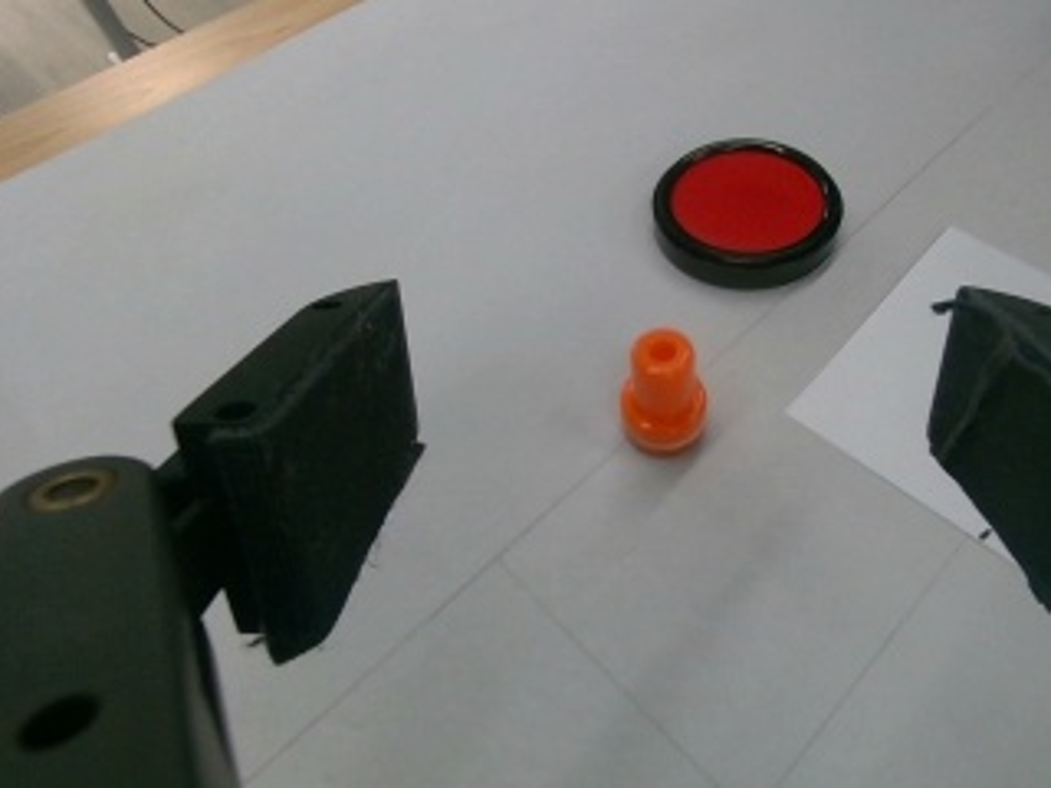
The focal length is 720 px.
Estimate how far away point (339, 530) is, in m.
0.084
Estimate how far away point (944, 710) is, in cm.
17.3
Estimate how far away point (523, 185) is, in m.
0.290
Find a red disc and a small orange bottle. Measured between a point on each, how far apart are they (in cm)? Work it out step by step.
Red disc: pixel (747, 198), depth ≈ 26.1 cm
Small orange bottle: pixel (665, 389), depth ≈ 19.7 cm
Offset in the image plane ≈ 7.8 cm
Depth offset = 26.1 - 19.7 = 6.4 cm
Distance = √(offset in the image plane² + depth offset²) = √(7.8² + 6.4²) = 10.1 cm
